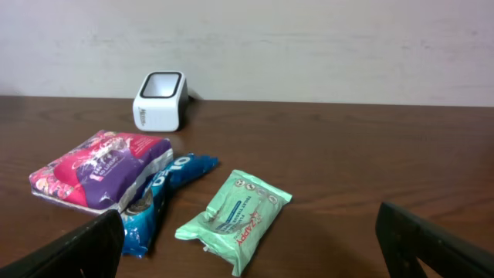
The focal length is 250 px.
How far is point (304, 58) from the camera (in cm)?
55.1
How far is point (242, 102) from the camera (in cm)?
61.0
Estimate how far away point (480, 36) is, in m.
0.495
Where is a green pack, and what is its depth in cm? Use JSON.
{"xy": [230, 226], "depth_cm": 25.7}
